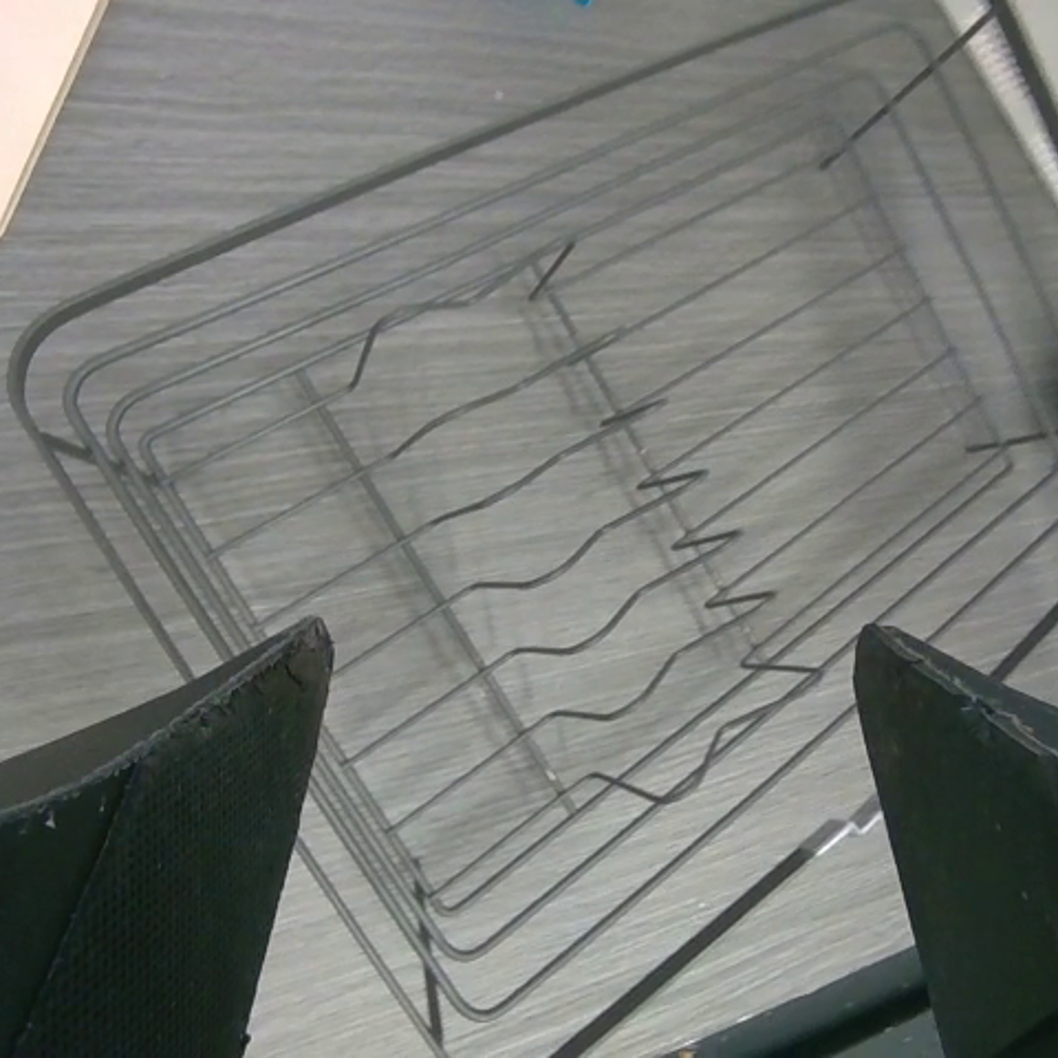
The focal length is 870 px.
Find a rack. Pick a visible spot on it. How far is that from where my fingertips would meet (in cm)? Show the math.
Where the fingertips would meet: at (602, 640), depth ~ 14.9 cm
Rack: at (651, 386), depth ~ 40.6 cm
Forward = object depth - fingertip depth = 40.6 - 14.9 = 25.7 cm
Right of the fingertips ~ 1.7 cm
Down from the fingertips ~ -8.7 cm
Total distance = sqrt(forward**2 + right**2 + down**2) = sqrt(25.7**2 + 1.7**2 + (-8.7)**2) = 27.2 cm
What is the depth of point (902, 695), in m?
0.127
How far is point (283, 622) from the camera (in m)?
0.332
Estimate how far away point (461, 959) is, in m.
0.343
